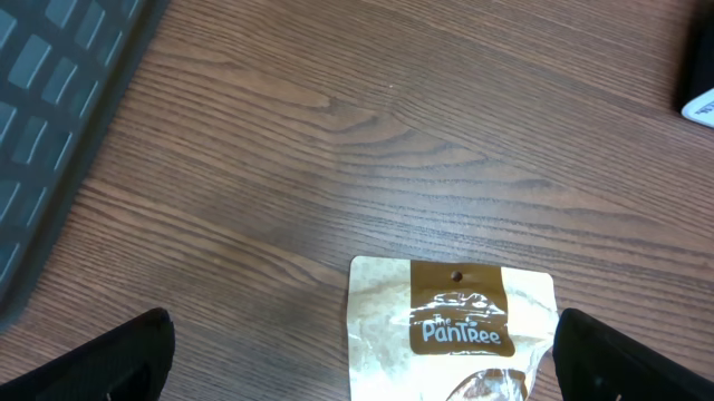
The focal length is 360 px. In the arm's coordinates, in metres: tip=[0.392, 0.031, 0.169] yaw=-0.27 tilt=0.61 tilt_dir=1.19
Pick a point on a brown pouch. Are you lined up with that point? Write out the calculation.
Brown pouch: pixel (452, 322)
Where the gripper would land if it went straight down: (338, 281)
Gap right in the image ≈ 0.077 m
Gap up in the image ≈ -0.025 m
Image right, in the arm's axes = (cos(yaw), sin(yaw)) = (cos(-0.27), sin(-0.27)) = (0.964, -0.267)
Image up, in the arm's axes = (-sin(yaw), cos(yaw)) = (0.267, 0.964)
Move = gap right · image right + gap up · image up = 0.077 · (0.964, -0.267) + (-0.025) · (0.267, 0.964) = (0.068, -0.045) m
Goal = tip + move = (0.392, 0.031) + (0.068, -0.045) = (0.460, -0.014) m
Distance to move = √(0.068² + (-0.045)²) = 0.082 m
Lined up (within 0.02 m)? 0.082 ≥ 0.02, so no
